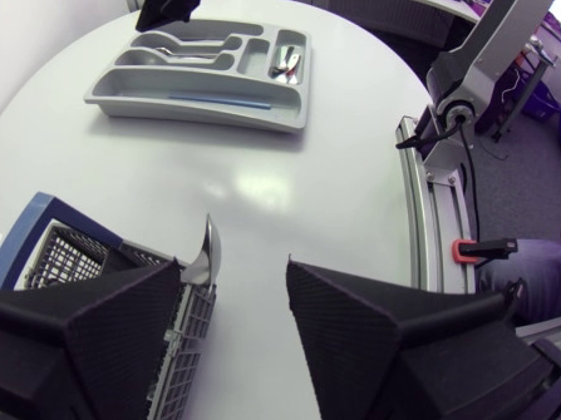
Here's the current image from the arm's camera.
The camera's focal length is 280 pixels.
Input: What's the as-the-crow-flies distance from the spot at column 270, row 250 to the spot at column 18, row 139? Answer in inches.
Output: Best guess: 21.7 inches.
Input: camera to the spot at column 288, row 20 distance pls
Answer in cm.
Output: It's 58.6 centimeters away.
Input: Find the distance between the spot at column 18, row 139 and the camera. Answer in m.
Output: That's 0.382 meters.
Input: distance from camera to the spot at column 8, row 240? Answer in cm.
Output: Looks like 9.4 centimeters.
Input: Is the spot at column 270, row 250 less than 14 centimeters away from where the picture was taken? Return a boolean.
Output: False
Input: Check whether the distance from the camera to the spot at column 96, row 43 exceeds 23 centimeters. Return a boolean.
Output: True
